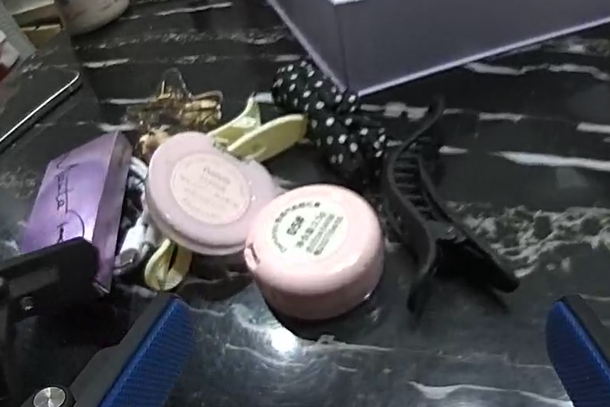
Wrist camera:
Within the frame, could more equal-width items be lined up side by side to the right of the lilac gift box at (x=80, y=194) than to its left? yes
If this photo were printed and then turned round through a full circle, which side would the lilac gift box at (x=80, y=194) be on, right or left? left
